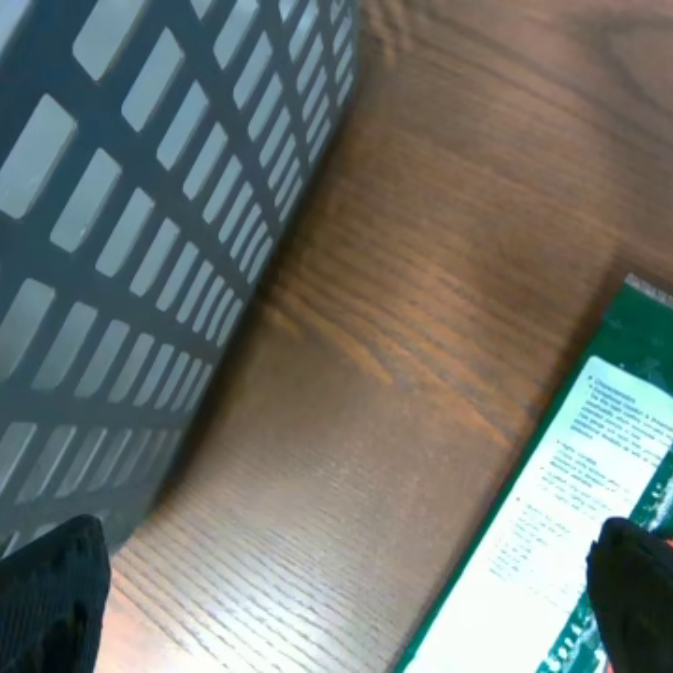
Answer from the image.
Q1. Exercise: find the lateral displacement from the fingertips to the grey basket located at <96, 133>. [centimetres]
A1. Left by 6.3 cm.

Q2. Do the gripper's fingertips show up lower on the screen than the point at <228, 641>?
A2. No.

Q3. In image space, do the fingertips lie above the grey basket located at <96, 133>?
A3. No.

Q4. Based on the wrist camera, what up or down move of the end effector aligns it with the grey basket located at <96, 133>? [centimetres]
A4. Up by 5.1 cm.

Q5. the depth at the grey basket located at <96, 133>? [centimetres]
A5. 15.6 cm.

